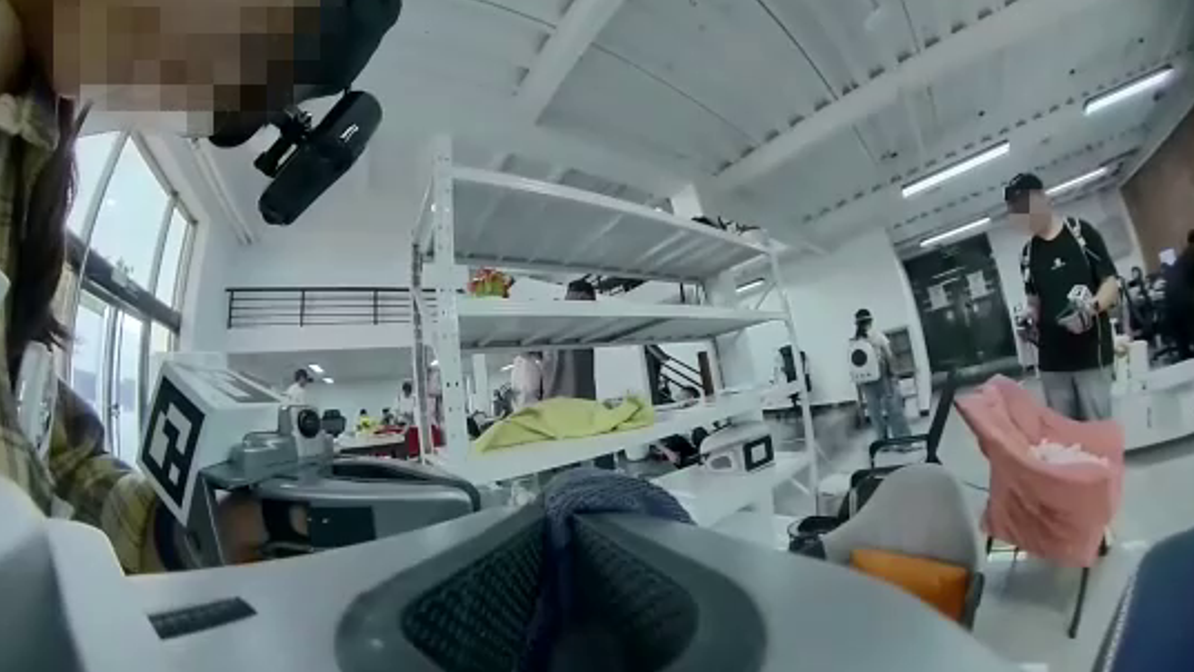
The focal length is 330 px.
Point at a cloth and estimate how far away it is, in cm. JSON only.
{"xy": [559, 419], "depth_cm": 111.7}
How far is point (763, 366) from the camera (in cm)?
511.7
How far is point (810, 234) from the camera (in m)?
3.925
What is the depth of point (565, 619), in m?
0.096
